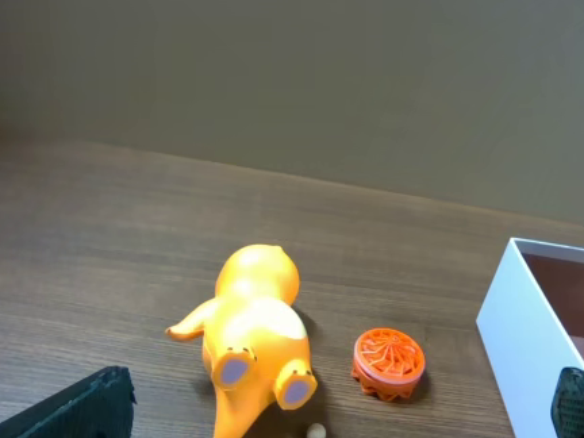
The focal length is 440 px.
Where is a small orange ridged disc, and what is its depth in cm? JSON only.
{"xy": [388, 369], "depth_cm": 30.5}
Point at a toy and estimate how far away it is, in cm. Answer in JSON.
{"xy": [246, 322], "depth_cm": 25.2}
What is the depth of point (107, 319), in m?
0.33
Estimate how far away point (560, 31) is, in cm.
52.0
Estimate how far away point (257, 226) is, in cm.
48.7
